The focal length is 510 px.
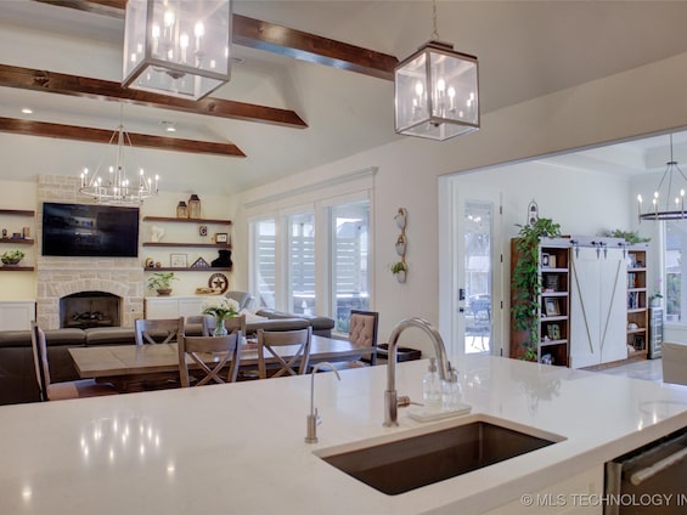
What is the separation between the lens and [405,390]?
200 cm

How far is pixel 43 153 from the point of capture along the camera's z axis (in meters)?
8.38

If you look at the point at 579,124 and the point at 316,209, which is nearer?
the point at 579,124

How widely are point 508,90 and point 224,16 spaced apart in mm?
3041

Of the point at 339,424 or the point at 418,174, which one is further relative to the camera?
the point at 418,174

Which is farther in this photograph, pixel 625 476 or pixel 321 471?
pixel 625 476

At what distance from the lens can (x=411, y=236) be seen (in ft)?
18.6

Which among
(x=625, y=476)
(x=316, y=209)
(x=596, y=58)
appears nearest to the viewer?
(x=625, y=476)

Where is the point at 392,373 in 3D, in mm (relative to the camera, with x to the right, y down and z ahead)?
(146, 348, 1524)

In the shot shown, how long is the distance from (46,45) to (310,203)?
3.70m

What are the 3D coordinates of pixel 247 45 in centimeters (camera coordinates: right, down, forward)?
(-75, -165, 398)

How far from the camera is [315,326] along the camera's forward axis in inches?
223

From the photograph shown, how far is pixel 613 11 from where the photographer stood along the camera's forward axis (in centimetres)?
330

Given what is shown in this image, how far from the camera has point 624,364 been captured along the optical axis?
24.2ft

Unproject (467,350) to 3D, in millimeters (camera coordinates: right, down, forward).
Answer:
(1415, 1060, 5780)

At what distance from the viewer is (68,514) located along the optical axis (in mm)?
1006

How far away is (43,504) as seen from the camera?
1048mm

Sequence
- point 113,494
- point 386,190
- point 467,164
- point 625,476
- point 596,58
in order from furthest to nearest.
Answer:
1. point 386,190
2. point 467,164
3. point 596,58
4. point 625,476
5. point 113,494

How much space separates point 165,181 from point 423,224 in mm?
6049

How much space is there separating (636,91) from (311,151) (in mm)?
4324

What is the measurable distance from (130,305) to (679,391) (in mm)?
8789

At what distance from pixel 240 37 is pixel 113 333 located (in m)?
2.69

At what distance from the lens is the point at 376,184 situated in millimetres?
6244
